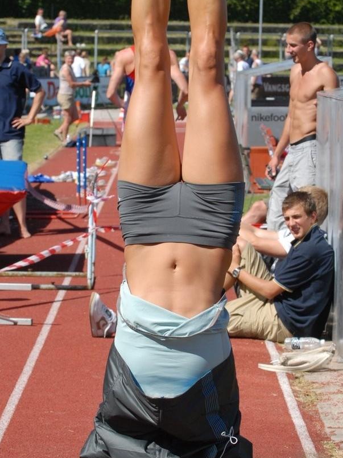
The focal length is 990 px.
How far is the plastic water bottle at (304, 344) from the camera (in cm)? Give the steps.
Endpoints: (283, 343), (325, 343)
Actual size ≈ 32.4 cm
Size in pixels = 325 - 283 = 42 px
Depth = focal length × actual size / size in pixels = 990 × 32.4 / 42 = 763.7 cm
